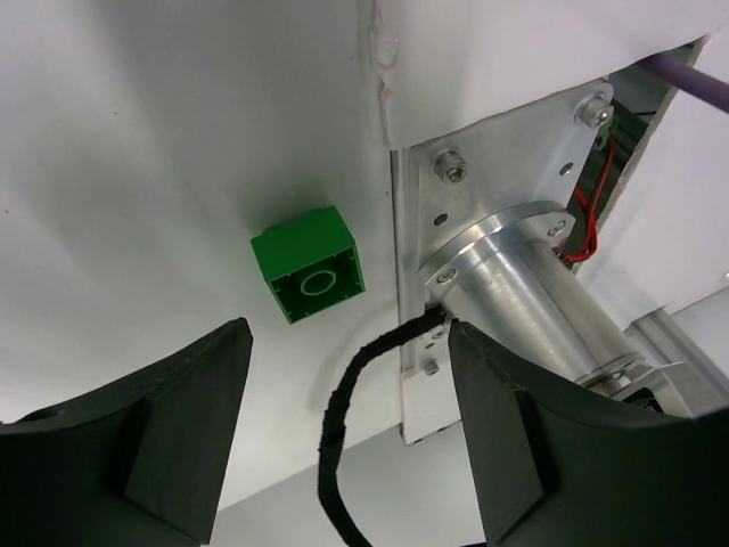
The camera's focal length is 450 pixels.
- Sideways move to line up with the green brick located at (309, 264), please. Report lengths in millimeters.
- 12 mm to the left
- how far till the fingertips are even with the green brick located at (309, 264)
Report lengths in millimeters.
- 13 mm
